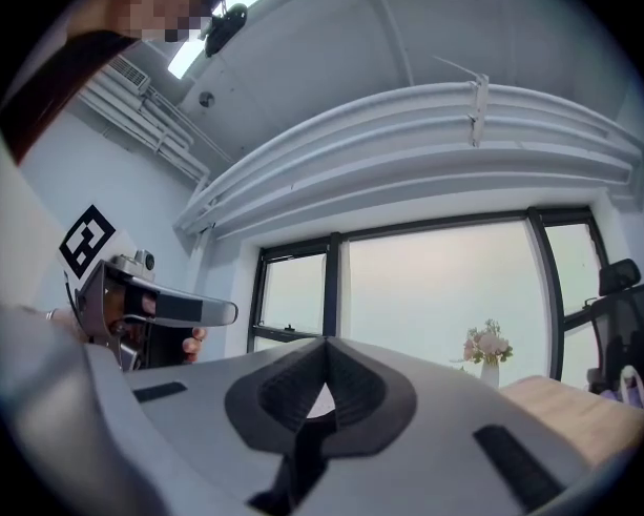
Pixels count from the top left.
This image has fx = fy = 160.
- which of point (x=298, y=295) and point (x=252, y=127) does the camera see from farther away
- Point (x=252, y=127)
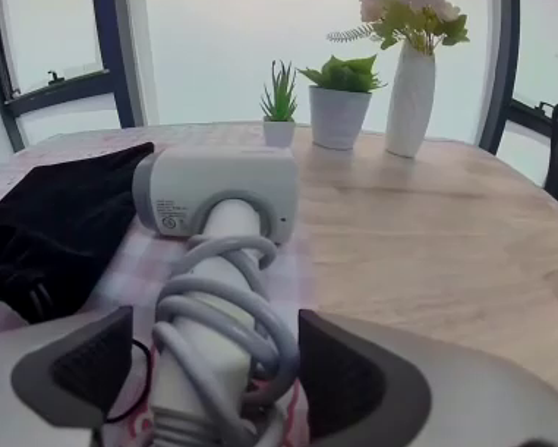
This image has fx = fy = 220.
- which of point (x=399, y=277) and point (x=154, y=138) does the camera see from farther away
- Point (x=154, y=138)
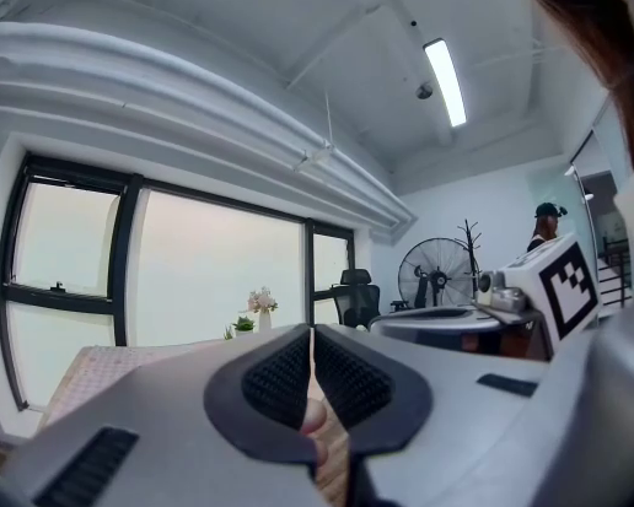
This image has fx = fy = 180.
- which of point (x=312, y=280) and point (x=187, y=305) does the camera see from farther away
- Point (x=312, y=280)
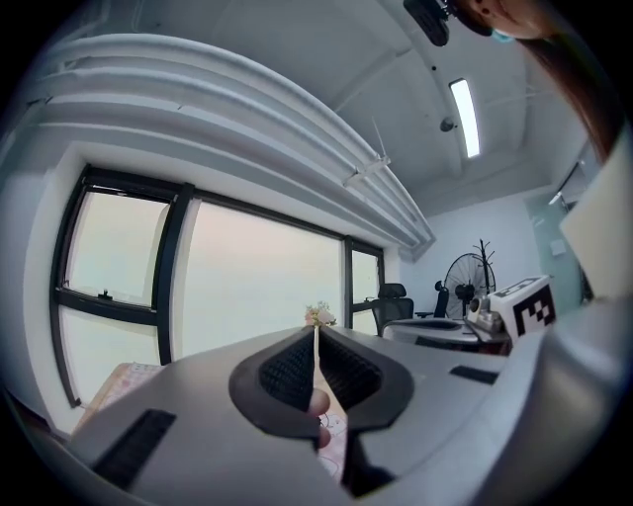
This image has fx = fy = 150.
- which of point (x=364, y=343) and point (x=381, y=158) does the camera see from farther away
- Point (x=381, y=158)
